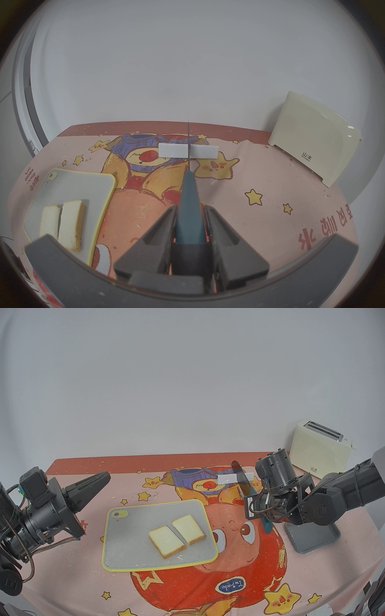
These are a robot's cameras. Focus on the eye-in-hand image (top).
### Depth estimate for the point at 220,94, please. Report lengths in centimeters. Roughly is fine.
28 cm

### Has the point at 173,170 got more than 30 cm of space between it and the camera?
No

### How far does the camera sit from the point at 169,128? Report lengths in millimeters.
304 mm

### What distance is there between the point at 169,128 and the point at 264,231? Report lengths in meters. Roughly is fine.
0.32 m

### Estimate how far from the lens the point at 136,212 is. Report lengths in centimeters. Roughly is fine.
12 cm

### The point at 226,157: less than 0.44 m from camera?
Yes

